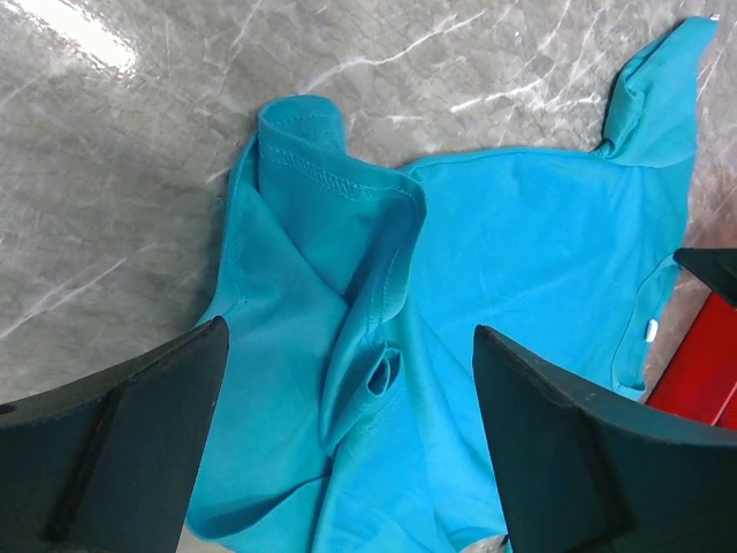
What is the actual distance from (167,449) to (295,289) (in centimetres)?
11.8

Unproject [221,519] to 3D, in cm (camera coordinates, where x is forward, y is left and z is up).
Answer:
(26.3, 8.5, -14.1)

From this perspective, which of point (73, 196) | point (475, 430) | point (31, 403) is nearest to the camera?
point (31, 403)

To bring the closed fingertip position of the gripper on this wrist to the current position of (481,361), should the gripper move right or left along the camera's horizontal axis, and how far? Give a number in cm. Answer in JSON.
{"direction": "right", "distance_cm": 4.1}

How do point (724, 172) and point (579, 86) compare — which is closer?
point (579, 86)

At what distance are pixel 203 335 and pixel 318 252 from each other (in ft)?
0.30

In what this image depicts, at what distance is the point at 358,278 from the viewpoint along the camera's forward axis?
228 mm

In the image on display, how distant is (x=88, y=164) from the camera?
0.18 m

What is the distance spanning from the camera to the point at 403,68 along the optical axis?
0.793 feet

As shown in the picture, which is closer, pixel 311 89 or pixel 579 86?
pixel 311 89

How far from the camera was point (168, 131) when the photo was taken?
0.622 feet

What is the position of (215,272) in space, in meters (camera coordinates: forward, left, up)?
(0.221, 0.074, 0.003)

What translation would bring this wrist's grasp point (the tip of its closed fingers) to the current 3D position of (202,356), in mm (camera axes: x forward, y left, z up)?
(-22, 41, -4)

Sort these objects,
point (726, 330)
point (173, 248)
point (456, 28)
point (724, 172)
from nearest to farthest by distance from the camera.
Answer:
point (173, 248)
point (456, 28)
point (724, 172)
point (726, 330)

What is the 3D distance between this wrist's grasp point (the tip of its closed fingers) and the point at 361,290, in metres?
0.08

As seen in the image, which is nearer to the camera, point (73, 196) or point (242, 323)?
point (73, 196)

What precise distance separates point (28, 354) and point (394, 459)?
0.748 ft

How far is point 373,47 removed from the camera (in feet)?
0.75

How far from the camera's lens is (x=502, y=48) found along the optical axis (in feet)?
0.90

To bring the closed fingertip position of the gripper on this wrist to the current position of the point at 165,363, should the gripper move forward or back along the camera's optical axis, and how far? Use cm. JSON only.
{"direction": "back", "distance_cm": 4.5}

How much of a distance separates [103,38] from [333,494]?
0.28 meters

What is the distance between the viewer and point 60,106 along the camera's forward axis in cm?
16.7

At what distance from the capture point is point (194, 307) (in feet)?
0.72

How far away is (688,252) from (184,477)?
558 millimetres

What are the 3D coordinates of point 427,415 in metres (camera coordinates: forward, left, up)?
(0.318, -0.043, -0.096)

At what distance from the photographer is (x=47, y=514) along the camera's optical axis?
6.8cm

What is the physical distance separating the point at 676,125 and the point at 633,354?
0.27 meters
